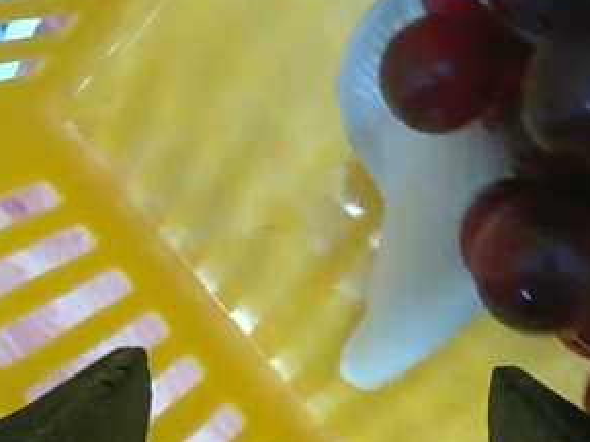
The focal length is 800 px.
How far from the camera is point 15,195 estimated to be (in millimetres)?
193

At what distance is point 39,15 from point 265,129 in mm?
53

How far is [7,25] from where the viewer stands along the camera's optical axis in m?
0.17

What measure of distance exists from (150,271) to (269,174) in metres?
0.04

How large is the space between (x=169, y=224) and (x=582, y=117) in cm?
13.5

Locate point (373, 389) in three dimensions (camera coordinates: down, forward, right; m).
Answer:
(0.042, 0.196, 0.020)

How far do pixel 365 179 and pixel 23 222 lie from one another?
0.268 ft

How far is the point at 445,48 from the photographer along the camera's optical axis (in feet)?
0.38

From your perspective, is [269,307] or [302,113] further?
[269,307]

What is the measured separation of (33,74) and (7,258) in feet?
0.14

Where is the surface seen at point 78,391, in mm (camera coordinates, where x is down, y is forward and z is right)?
(26, 122, -33)

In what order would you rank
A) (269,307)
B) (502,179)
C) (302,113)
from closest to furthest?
(502,179), (302,113), (269,307)

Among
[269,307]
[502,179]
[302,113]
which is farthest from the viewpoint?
[269,307]

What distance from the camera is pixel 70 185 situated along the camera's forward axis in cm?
20.4

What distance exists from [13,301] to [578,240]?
12.8 cm

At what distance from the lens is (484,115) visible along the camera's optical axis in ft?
0.39

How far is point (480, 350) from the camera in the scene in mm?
179

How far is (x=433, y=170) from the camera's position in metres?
0.13

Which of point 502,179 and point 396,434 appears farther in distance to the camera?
point 396,434

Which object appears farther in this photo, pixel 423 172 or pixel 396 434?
pixel 396 434

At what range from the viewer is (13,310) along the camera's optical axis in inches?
7.02

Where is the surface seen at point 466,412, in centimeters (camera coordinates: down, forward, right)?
(4.6, 18.7, 4.1)

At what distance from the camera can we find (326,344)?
197 mm
